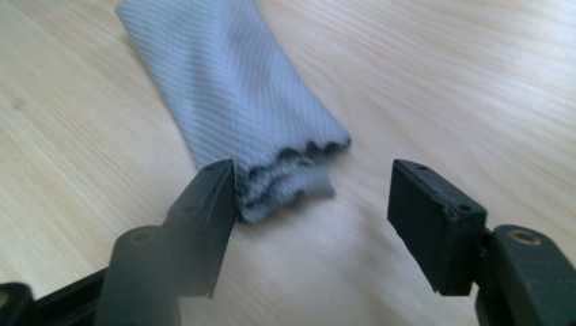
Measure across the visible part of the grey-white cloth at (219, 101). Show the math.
Actual size ≈ 6.5 cm
Endpoints: (181, 129), (284, 56)
Size in pixels = √((284 − 181)² + (129 − 56)²) = 126 px
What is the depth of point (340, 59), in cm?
15.8
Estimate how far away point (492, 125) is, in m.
0.14
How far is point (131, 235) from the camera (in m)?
0.07
